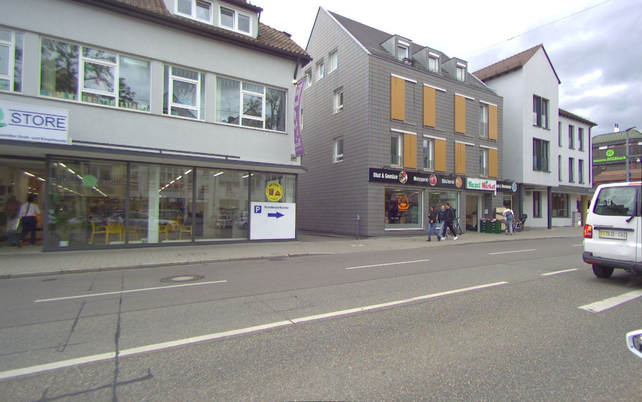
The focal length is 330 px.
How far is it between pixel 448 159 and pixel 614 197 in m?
13.5

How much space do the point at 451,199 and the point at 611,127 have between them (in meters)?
68.1

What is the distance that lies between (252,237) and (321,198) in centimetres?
724

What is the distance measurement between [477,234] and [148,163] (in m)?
16.2

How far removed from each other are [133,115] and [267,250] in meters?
6.52

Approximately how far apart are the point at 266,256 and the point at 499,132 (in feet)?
63.9

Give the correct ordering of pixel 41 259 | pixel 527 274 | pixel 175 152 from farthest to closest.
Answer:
pixel 175 152, pixel 41 259, pixel 527 274

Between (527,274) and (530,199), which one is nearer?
(527,274)

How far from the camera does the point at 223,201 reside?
17229 mm

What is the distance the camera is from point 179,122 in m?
12.3

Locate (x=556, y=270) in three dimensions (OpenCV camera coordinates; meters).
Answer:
(5.27, 1.45, 7.43)

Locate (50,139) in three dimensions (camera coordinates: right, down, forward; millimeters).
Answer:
(-7908, -1783, 9554)

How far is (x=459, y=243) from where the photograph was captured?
14570 mm

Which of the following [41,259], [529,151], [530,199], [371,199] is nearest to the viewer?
[41,259]

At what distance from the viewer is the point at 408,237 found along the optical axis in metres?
16.2

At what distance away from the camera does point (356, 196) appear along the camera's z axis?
1725cm

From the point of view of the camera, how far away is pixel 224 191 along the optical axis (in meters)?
17.3

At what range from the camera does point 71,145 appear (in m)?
9.67

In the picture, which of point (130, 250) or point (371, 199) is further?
point (371, 199)

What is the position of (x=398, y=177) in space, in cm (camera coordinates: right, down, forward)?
(402, -136, 1762)

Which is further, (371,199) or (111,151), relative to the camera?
(371,199)

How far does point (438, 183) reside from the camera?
19.7 meters

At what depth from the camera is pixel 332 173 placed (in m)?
19.2
